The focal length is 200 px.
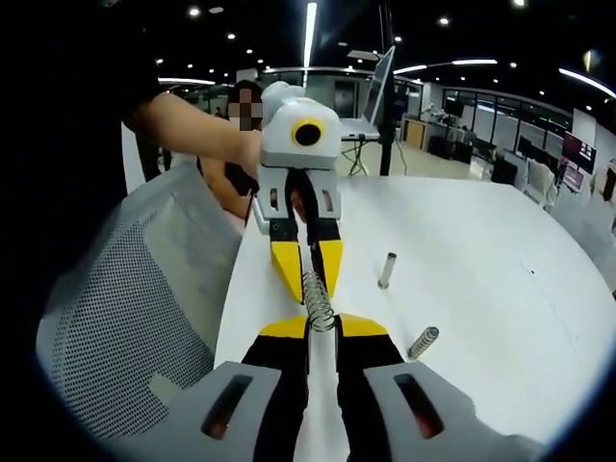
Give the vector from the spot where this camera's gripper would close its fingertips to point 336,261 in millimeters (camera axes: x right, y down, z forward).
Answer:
(13, -34, 40)

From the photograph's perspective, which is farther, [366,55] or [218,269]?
[366,55]

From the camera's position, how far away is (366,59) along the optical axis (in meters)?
3.96

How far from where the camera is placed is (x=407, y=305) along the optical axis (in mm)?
240

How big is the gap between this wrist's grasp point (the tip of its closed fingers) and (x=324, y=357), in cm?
10.1

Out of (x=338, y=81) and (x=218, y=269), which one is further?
(x=338, y=81)

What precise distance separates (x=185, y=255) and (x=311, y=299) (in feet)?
0.68

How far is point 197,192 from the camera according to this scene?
0.30 m

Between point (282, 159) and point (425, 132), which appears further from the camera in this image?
point (425, 132)

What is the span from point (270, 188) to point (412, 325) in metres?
0.23

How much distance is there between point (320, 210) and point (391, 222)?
27.4cm

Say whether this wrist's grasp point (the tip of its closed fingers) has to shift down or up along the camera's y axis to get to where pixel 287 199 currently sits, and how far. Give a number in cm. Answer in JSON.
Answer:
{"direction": "up", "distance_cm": 8.7}

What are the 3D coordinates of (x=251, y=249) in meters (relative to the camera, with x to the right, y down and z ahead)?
(-0.111, 0.039, 0.343)

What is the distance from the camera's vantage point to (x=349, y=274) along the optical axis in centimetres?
29.3

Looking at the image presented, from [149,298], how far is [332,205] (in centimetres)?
22.9

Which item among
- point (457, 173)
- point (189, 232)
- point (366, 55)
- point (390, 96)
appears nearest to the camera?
point (189, 232)

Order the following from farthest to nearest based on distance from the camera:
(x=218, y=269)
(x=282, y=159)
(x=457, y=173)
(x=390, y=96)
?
1. (x=457, y=173)
2. (x=390, y=96)
3. (x=218, y=269)
4. (x=282, y=159)

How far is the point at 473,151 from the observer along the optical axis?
3.74 m

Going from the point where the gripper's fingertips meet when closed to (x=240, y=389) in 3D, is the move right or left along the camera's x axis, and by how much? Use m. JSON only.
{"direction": "left", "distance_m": 0.029}

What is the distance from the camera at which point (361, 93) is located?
449.4 cm

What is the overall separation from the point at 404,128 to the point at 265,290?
5.46 metres

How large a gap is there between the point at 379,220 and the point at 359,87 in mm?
5569

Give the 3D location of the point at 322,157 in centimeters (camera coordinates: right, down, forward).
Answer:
(0.7, -6.7, 18.6)

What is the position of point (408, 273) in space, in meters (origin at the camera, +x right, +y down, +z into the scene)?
(0.145, 0.073, 0.288)

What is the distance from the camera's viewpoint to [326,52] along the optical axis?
3.94 m

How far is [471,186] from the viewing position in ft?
2.06

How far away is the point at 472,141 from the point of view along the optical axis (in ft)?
12.02
